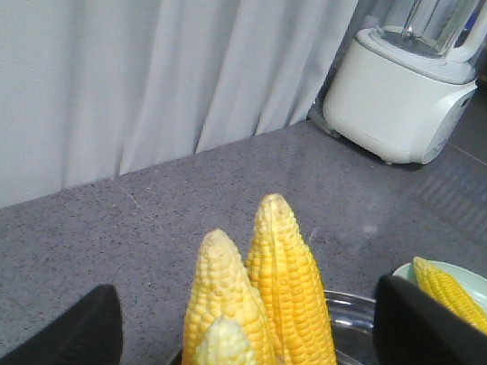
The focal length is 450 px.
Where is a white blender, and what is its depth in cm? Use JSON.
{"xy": [400, 90], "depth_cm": 69.0}
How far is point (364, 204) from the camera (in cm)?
66.8
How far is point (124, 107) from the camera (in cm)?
50.6
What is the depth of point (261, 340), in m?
0.200
